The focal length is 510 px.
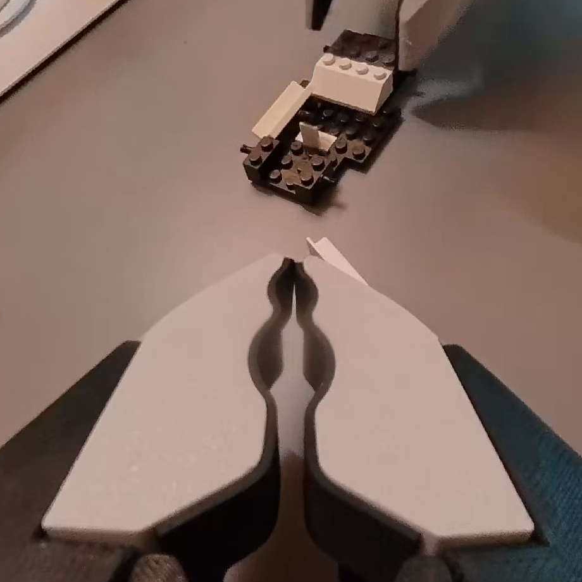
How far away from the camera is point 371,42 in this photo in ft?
0.718

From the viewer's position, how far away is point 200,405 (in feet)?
0.266

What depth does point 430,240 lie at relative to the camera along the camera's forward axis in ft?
0.599

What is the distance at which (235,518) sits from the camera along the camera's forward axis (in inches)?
2.68

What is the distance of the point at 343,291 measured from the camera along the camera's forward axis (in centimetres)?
11.0

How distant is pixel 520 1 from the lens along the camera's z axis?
0.768 ft

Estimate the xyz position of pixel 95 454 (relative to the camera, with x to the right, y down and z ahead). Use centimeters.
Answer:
(-2.8, 2.4, 7.3)

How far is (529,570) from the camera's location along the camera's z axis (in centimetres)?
5.9

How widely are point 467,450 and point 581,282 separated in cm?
11.6

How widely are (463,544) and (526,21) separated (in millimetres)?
238

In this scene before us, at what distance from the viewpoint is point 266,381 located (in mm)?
102

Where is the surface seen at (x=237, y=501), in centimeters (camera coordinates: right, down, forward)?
(-0.7, 2.8, 6.7)

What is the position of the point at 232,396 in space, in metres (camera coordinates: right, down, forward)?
(-0.010, 0.018, 0.083)

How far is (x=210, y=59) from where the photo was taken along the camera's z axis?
0.836 ft
